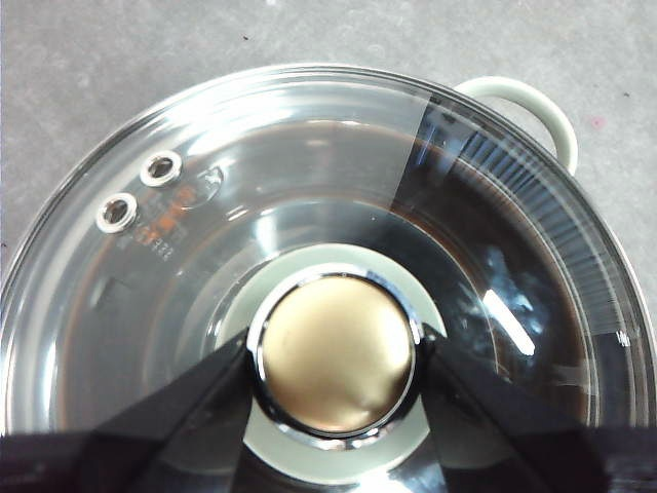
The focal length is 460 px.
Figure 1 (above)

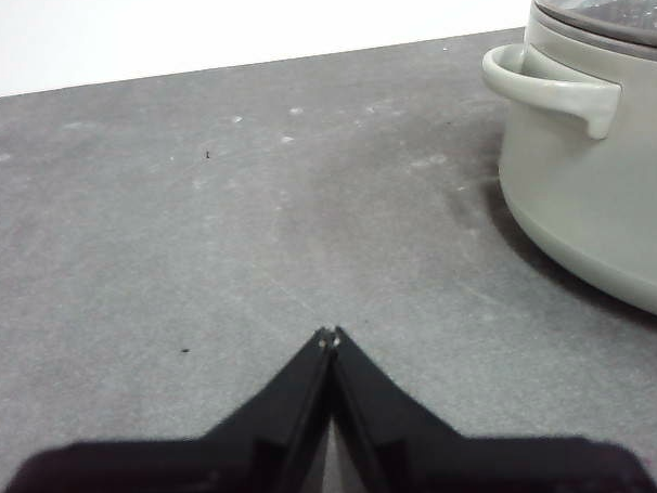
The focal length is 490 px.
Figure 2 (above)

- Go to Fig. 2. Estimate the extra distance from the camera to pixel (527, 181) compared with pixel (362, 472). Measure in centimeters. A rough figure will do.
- About 19 cm.
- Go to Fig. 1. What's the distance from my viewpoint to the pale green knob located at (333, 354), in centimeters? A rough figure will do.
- I'd estimate 11 cm.
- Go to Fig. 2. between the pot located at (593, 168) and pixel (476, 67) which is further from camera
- Pixel (476, 67) is further away.
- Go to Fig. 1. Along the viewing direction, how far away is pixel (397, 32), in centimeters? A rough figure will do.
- 37 cm from the camera.
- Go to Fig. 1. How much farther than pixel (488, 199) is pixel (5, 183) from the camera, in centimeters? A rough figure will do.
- The gap is 13 cm.
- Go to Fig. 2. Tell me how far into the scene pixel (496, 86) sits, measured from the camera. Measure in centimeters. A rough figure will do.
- 23 cm.
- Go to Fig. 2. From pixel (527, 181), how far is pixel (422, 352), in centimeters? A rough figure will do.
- Just about 11 cm.
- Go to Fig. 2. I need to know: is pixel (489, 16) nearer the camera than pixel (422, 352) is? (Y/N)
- N
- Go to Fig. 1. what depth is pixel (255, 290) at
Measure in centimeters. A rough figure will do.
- Pixel (255, 290) sits about 14 cm away.
